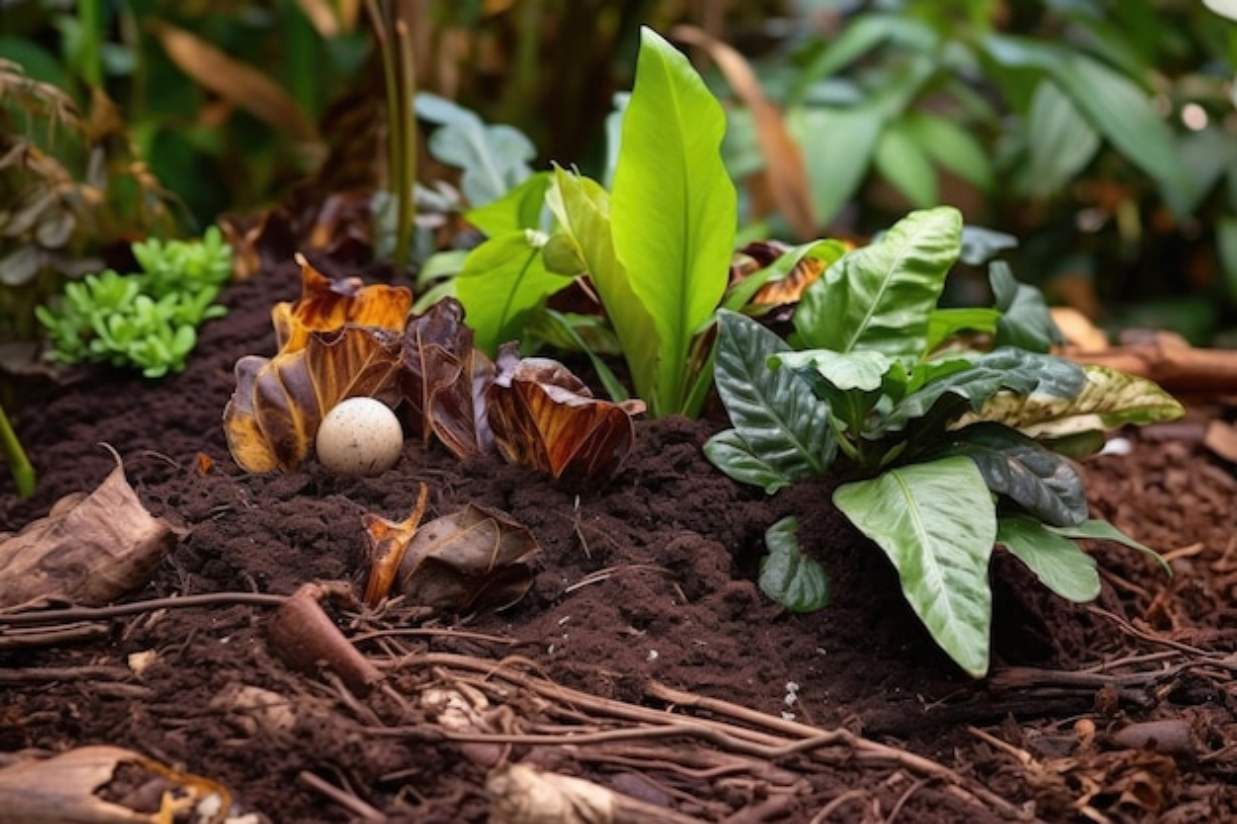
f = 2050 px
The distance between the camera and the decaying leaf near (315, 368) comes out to 114.7 centimetres.
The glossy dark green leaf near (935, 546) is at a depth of 102.2 centimetres.
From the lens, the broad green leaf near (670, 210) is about 116.3 centimetres away.
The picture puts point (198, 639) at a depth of 99.9 centimetres.
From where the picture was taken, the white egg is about 111.6 centimetres away.
